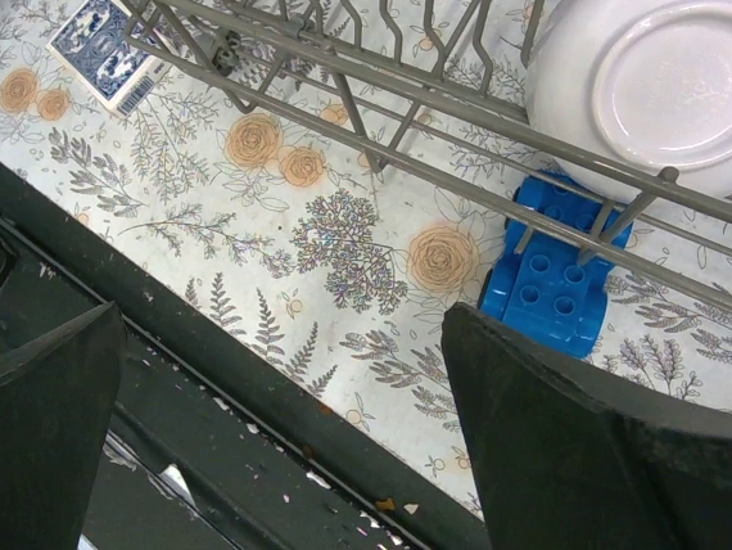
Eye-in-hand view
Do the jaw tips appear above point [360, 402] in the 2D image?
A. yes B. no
A. yes
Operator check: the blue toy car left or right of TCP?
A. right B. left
A. right
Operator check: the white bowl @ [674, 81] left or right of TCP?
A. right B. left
A. right
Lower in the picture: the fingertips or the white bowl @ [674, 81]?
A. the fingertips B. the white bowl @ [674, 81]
A. the fingertips
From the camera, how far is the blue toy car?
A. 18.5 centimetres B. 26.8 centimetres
B. 26.8 centimetres
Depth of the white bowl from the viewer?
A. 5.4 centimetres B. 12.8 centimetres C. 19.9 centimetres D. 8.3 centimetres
C. 19.9 centimetres
